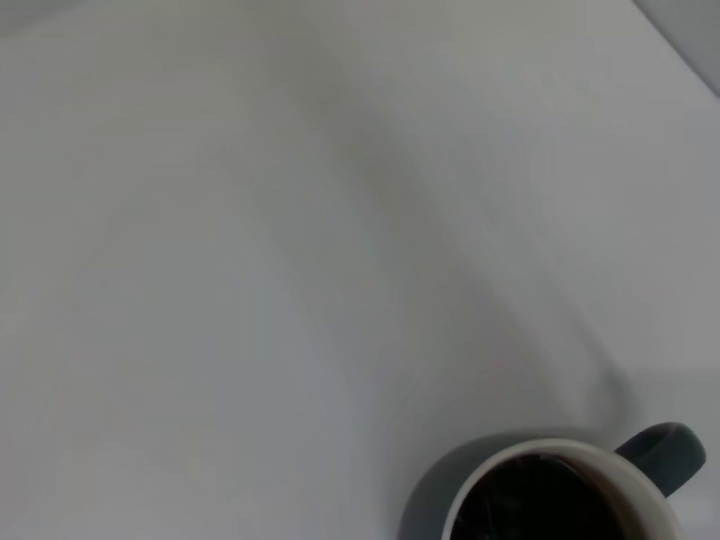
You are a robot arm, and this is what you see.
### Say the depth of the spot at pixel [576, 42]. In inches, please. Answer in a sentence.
It's roughly 14.6 in from the lens.

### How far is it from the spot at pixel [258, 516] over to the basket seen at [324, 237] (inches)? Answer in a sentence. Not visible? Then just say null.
null

